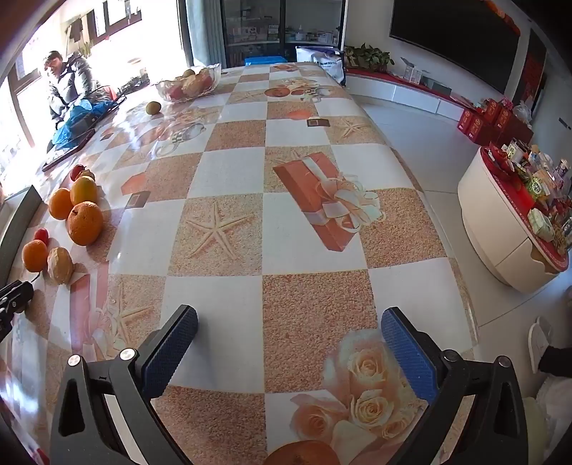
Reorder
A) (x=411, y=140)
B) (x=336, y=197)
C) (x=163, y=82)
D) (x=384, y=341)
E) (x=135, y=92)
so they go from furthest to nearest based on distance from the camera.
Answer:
(x=411, y=140)
(x=135, y=92)
(x=163, y=82)
(x=336, y=197)
(x=384, y=341)

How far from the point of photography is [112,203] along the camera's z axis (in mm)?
162

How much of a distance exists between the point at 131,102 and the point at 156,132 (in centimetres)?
30.9

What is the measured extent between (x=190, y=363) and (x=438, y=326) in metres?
0.145

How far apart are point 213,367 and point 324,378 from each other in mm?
57

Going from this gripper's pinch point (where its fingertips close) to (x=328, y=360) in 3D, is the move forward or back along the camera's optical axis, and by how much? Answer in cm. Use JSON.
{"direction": "back", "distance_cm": 2.7}

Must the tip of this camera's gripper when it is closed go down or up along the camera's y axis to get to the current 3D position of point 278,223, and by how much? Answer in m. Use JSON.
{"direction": "up", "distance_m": 0.053}

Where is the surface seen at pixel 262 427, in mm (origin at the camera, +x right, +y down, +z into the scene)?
(-12, 89, 83)

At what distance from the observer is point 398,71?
1485 millimetres

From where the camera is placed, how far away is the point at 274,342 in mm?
107

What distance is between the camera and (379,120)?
1380mm

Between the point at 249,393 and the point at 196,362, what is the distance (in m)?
0.032

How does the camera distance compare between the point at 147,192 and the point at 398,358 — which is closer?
the point at 398,358

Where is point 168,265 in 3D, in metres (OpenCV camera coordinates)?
(-0.077, 0.012, 0.130)

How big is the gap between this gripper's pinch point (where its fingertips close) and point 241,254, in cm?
4.4

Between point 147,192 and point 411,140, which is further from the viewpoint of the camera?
point 411,140

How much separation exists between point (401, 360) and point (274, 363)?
6.3 cm

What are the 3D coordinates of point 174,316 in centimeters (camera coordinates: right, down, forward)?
(-5.4, 3.3, 9.2)

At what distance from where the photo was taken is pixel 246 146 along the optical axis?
7.88 inches

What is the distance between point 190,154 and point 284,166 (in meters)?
0.100

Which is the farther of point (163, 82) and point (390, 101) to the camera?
point (390, 101)

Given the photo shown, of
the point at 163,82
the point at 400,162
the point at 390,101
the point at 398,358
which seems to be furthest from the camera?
the point at 390,101

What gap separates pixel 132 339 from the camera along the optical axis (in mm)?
102

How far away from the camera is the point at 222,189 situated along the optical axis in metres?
0.166

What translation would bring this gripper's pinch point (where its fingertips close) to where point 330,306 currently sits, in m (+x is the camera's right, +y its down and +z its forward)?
(0.023, -0.004, -0.011)

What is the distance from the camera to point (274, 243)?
5.50 inches

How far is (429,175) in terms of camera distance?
1054mm
